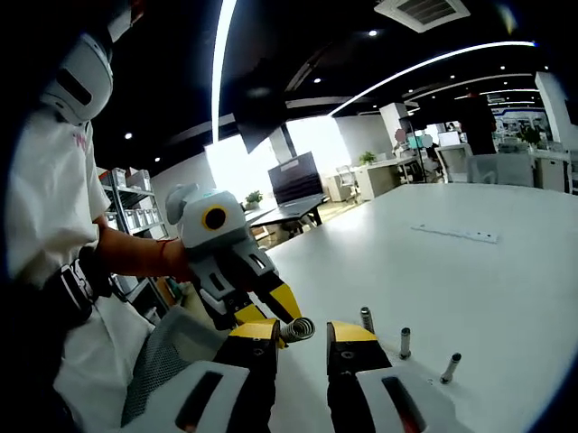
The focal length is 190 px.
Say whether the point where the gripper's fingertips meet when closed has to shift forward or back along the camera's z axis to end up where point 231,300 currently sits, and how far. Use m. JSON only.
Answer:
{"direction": "forward", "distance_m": 0.032}

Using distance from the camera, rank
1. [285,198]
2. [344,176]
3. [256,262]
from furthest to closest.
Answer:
[344,176] → [285,198] → [256,262]

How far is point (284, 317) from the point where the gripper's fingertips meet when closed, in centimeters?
4.0

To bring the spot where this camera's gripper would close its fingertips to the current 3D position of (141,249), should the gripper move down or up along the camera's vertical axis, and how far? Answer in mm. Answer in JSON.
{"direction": "up", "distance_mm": 33}

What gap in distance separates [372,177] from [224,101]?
325.2 centimetres

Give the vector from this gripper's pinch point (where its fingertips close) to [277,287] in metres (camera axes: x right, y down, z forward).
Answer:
(-0.023, -0.009, 0.046)

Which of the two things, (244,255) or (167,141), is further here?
(167,141)

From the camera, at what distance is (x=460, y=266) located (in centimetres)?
28.4

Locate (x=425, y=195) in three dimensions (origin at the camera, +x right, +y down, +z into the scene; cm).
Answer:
(62.2, -17.3, 77.3)

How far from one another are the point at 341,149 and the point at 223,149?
3072 mm

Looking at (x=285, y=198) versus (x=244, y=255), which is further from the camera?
(x=285, y=198)

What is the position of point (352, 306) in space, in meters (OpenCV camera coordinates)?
(0.103, 0.143, 0.333)

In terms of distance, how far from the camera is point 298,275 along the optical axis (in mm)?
522

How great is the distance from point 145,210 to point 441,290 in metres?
3.084

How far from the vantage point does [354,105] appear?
473.8 centimetres

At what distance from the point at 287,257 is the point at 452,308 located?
0.537 meters

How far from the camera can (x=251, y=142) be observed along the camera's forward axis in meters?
1.055

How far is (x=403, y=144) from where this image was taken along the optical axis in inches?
141.03

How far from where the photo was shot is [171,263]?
21.5 cm

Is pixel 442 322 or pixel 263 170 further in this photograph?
pixel 263 170

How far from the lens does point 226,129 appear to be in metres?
3.685

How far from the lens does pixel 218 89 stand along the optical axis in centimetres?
170.1

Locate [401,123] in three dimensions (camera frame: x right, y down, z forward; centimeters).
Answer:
(217.6, -227.1, 314.1)

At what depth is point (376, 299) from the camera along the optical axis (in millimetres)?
326

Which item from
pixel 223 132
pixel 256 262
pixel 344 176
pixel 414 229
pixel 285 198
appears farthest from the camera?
pixel 344 176

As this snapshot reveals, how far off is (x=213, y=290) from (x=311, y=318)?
23.6 cm

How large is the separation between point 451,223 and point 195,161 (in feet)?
14.615
